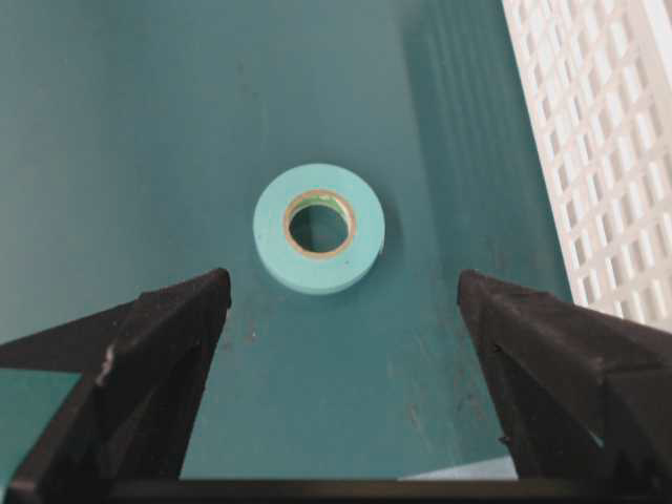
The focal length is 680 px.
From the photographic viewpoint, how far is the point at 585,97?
240 mm

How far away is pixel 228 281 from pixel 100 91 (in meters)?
0.186

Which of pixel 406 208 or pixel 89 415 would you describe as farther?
pixel 406 208

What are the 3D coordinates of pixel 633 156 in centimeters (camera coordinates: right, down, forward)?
(9.3, -3.2, 21.0)

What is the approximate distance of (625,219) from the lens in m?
0.221

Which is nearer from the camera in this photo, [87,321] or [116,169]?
[87,321]

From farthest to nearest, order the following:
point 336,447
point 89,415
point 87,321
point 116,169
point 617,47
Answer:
point 116,169 → point 336,447 → point 617,47 → point 87,321 → point 89,415

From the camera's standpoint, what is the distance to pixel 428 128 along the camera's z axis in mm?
304

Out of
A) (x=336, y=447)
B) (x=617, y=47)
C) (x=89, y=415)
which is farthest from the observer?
(x=336, y=447)

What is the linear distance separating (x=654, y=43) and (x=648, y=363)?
0.121 m

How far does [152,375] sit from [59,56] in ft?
0.808

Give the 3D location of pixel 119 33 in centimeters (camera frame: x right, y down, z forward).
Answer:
(-9.7, -10.4, 31.0)

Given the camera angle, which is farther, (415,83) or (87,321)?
(415,83)

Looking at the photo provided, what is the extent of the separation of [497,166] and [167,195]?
0.143 m

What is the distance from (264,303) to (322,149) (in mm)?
73

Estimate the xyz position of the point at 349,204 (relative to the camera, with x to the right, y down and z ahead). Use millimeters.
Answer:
(7, -24, 280)

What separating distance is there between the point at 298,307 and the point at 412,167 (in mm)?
80

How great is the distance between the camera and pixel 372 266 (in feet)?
0.930

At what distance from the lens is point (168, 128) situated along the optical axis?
0.298 m

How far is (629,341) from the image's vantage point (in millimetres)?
101

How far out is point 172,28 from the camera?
312 mm

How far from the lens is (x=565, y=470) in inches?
4.57

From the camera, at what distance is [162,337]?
109 millimetres
